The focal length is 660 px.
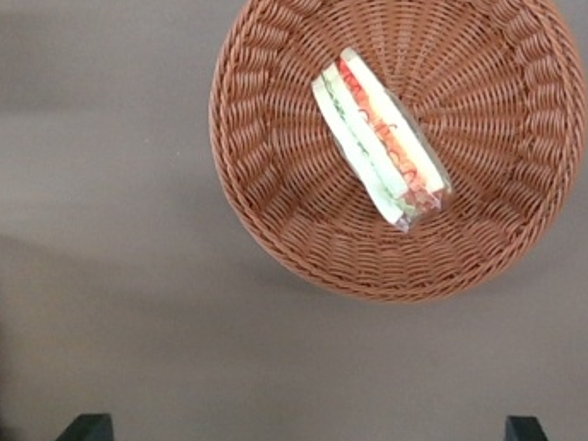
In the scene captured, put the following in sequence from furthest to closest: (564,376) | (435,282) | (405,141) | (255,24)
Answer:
(564,376) > (435,282) > (255,24) > (405,141)

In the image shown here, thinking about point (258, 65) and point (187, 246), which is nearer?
point (258, 65)

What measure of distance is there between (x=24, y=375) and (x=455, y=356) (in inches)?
16.36

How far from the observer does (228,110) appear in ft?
1.721

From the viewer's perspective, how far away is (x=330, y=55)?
539mm

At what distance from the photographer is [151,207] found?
2.001 feet

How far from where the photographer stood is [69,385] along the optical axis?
2.198 ft

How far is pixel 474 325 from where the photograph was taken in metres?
0.602

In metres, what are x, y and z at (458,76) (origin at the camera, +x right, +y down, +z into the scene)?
(0.135, -0.118, 0.529)

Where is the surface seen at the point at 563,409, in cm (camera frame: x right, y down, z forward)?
(25.8, 18.2, 61.3)

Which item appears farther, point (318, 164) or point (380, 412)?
point (380, 412)

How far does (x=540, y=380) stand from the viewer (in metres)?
0.608

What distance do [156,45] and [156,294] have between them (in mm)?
225

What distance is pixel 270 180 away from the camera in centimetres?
56.6

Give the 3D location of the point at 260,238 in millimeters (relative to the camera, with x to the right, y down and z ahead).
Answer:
(-26, 15, 547)

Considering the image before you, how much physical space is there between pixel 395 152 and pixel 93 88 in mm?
280

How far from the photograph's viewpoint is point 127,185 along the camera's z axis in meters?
0.607

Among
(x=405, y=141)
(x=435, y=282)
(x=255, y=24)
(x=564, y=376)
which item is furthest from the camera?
(x=564, y=376)

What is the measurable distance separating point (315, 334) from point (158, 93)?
25.8 cm

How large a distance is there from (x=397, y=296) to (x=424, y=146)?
0.458 ft

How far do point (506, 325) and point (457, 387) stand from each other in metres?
0.077

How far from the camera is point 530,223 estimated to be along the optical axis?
0.515m

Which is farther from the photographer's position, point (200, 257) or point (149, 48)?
point (200, 257)
